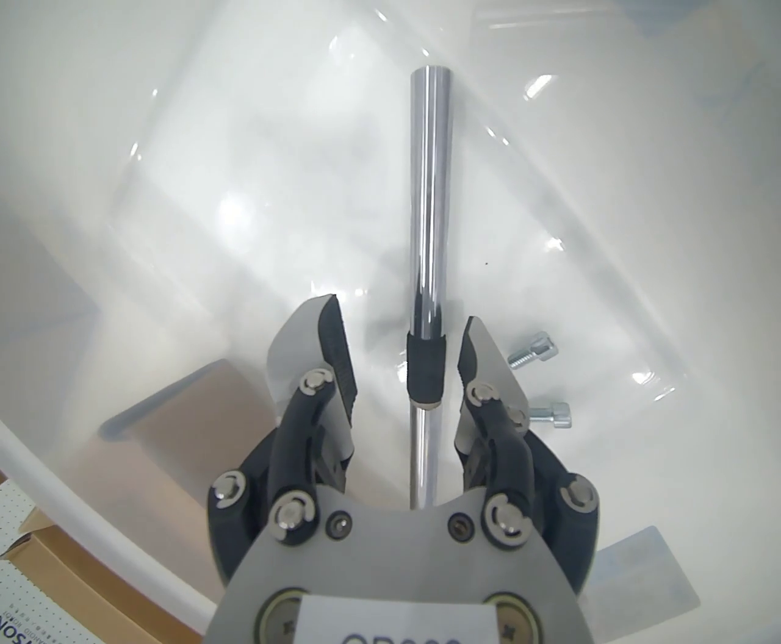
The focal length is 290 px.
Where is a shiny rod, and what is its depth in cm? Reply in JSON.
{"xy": [431, 201], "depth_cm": 12.0}
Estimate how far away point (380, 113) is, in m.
0.12
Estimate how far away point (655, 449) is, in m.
0.15
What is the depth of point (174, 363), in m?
0.18
